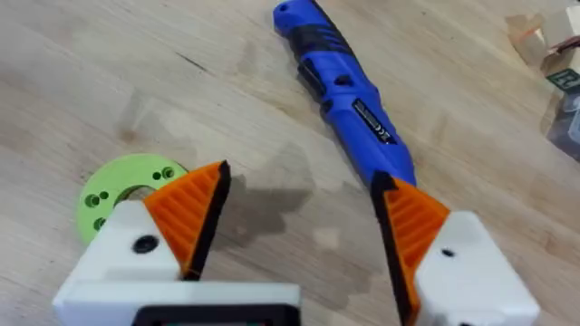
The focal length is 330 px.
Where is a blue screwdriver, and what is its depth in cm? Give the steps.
Position in the image: (345, 92)
Endpoints: (321, 108), (370, 81)
Span in the image = sqrt((370 - 321)^2 + (108 - 81)^2) = 56 px
Physical span: about 4.8 cm
Depth = focal length * physical span / span in the image = 330 * 4.8 / 56 = 28.3 cm
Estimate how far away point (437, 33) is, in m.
0.36
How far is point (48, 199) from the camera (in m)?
0.26
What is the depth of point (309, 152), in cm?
31.0
